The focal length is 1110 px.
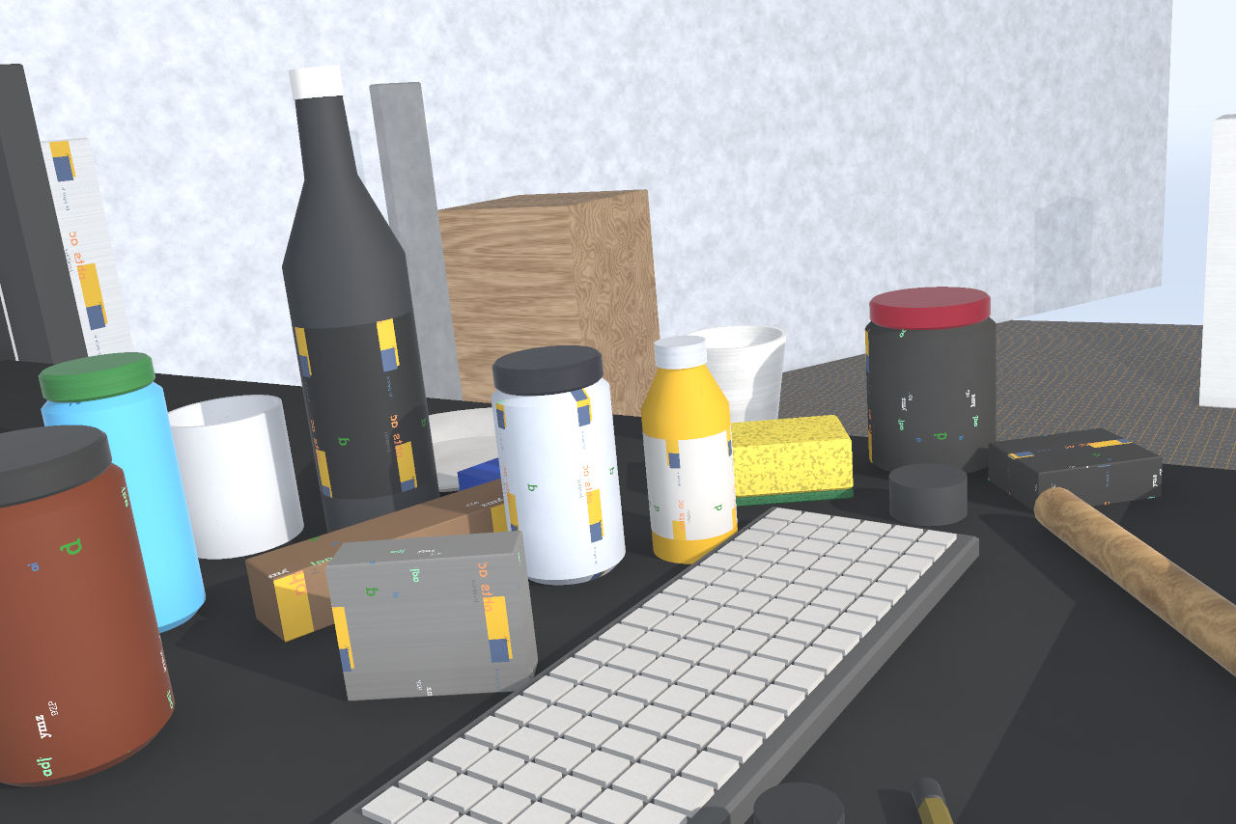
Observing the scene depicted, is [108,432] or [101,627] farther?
[108,432]

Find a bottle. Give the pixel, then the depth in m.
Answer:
[352,325], 0.668 m

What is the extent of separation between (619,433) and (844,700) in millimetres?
467

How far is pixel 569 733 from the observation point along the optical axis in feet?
1.493

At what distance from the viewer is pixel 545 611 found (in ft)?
1.996

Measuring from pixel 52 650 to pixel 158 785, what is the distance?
73mm

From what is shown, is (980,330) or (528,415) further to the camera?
(980,330)

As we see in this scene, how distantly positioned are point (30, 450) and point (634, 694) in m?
0.282

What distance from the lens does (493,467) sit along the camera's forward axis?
2.465ft

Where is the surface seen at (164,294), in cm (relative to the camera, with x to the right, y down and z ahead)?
(-133.7, -34.6, 326.8)

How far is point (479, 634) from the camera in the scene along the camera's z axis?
518 millimetres

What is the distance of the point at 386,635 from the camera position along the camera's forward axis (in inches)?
20.50

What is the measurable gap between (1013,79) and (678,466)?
456.8 centimetres

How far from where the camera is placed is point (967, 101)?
4.563 metres

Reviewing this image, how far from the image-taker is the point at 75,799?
1.549 ft

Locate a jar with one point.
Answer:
[931,378]

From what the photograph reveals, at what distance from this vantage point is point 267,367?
344.8 centimetres

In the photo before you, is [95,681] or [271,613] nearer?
[95,681]

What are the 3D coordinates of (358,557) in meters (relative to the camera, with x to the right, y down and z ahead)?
(-0.122, 0.068, 0.520)
